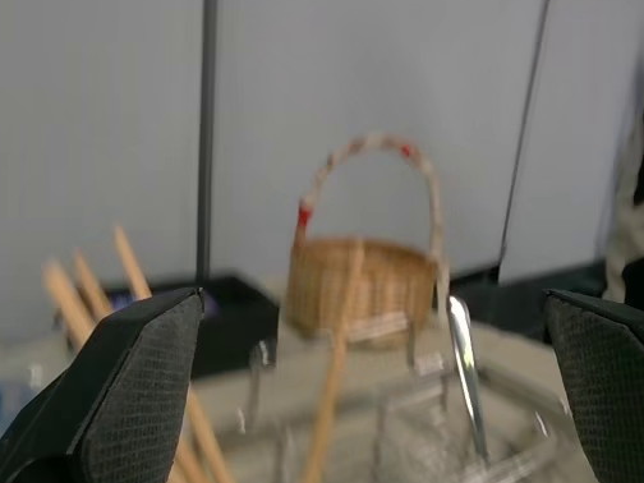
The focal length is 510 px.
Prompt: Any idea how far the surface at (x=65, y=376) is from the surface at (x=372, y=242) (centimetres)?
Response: 75.0cm

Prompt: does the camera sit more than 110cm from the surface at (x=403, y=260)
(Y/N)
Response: N.

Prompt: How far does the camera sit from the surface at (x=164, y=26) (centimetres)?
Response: The surface at (x=164, y=26) sits about 84.7cm away.

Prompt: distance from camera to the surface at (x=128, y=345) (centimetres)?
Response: The surface at (x=128, y=345) sits about 6.9cm away.

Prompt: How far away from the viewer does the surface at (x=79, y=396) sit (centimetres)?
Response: Roughly 6.2cm from the viewpoint.

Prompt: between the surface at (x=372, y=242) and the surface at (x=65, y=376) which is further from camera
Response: That's the surface at (x=372, y=242).

